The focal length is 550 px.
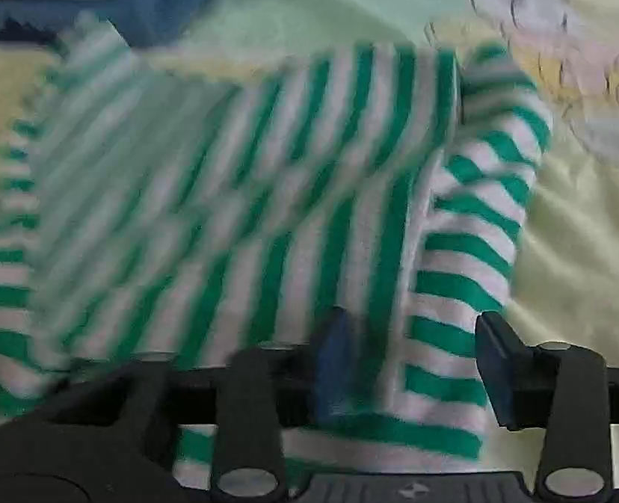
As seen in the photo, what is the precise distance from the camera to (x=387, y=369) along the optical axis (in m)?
0.15

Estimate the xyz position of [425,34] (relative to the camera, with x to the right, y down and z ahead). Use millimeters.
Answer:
(74, -142, 338)

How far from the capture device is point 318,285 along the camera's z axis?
0.17 metres

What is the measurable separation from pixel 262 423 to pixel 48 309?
0.14 metres

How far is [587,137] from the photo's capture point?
0.26 metres

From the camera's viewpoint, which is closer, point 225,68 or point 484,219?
point 484,219

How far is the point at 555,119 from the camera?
0.885 feet

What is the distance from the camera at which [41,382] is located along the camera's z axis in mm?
161

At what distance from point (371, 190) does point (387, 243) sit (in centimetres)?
2.3

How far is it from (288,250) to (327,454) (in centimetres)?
6.8

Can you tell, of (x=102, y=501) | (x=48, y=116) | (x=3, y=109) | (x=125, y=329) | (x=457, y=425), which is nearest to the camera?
(x=102, y=501)

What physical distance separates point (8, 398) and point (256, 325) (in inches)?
3.50

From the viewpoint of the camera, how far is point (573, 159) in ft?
0.81

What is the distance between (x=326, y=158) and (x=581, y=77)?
19.1cm

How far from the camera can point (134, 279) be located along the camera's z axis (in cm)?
18.4

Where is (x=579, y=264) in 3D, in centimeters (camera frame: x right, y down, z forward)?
(10.8, 0.7, 20.5)

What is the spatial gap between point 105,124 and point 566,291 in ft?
0.71

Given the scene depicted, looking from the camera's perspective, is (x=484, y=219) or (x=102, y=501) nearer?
(x=102, y=501)

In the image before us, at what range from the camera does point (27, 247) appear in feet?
0.67

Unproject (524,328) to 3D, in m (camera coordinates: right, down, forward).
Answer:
(0.076, 0.029, 0.187)

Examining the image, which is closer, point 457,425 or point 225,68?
point 457,425

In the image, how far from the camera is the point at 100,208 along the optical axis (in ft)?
0.70

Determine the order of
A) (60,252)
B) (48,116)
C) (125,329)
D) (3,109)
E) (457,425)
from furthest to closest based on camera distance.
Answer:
(3,109) → (48,116) → (60,252) → (125,329) → (457,425)
